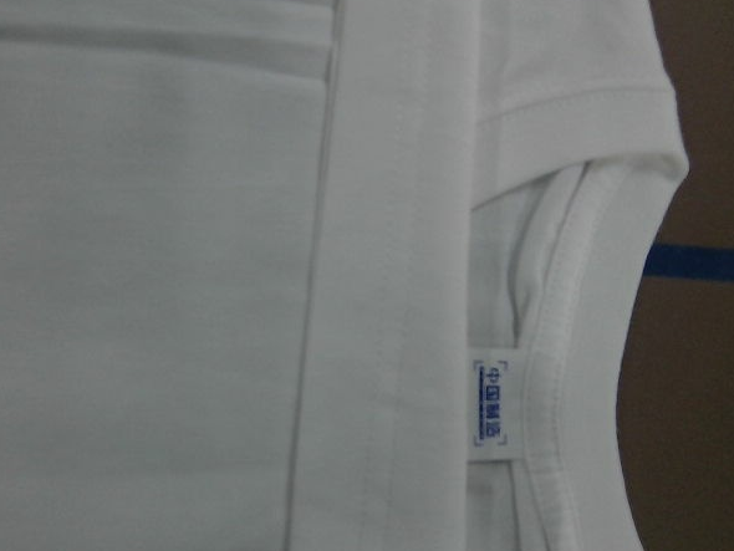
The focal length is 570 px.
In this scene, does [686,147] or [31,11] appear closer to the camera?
[31,11]

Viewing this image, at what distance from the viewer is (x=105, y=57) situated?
0.471 ft

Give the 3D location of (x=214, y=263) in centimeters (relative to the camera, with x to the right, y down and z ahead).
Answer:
(-3.8, -0.3, 14.5)

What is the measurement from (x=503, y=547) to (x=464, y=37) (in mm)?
140

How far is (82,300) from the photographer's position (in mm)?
139

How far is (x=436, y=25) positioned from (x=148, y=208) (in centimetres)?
9.2

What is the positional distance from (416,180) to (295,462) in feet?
0.26

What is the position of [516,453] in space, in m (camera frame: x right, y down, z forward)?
(0.041, 0.048, 0.157)

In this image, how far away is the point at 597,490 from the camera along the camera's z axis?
161 mm

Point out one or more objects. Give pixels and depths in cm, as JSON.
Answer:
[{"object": "collar", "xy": [576, 346], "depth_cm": 16.1}, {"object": "label", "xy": [492, 407], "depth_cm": 15.6}]

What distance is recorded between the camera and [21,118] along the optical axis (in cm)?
13.9

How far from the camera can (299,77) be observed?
15.2 cm

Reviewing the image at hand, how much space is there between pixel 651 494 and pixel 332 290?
10.8 cm

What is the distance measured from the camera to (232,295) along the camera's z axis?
14.5cm

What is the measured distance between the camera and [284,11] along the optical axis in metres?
0.15

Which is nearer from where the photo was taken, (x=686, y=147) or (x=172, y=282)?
(x=172, y=282)

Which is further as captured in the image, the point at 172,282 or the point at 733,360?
the point at 733,360

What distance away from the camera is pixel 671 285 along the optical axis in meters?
0.17
